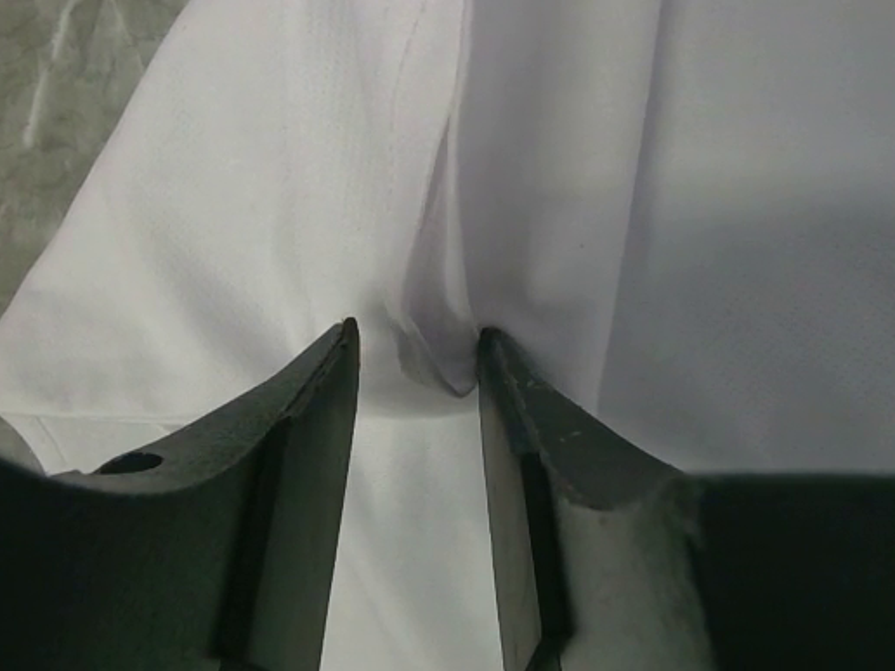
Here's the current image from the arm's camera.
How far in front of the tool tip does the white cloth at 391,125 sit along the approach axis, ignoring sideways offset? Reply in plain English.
2.5cm forward.
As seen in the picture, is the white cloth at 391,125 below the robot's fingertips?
No.
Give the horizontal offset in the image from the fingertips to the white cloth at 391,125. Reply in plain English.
0.5cm left, more or less.
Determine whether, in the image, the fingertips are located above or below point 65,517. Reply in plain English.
The fingertips appear above point 65,517 in the image.
